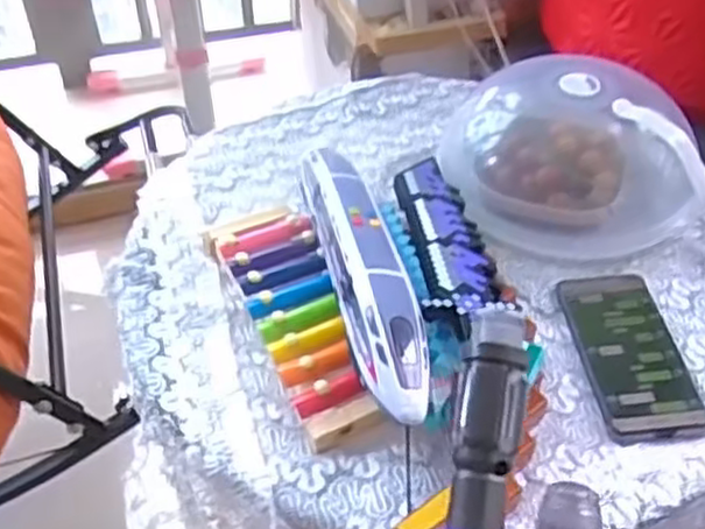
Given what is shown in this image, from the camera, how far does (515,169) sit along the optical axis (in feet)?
2.368

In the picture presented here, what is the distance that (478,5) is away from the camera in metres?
0.979

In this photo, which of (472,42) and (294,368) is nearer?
(294,368)

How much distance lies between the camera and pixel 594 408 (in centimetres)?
58.5

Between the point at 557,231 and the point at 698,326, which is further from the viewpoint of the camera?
the point at 557,231

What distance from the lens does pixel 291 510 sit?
0.530 meters

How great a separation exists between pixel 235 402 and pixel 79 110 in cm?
107.5

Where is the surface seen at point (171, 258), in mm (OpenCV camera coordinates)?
(-147, -5, 676)

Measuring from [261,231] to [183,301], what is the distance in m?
0.085

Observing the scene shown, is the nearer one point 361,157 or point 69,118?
point 361,157

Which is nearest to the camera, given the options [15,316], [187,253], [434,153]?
[187,253]

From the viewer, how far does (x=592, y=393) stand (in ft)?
1.952

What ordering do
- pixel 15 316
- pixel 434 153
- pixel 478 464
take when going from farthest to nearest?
pixel 15 316 > pixel 434 153 > pixel 478 464

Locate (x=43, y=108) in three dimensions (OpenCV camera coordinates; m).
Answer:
(-0.556, -0.280, 1.502)

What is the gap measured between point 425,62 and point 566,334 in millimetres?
518

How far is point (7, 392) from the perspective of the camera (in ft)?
2.973

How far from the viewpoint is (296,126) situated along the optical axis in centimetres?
79.7

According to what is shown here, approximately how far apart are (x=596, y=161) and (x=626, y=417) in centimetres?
24.9

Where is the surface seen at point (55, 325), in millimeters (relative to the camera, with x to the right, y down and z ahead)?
(-365, 75, 1024)

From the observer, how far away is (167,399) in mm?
581

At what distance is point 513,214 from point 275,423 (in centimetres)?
28.0

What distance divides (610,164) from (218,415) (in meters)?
0.394

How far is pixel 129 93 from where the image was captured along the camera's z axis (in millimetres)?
1501
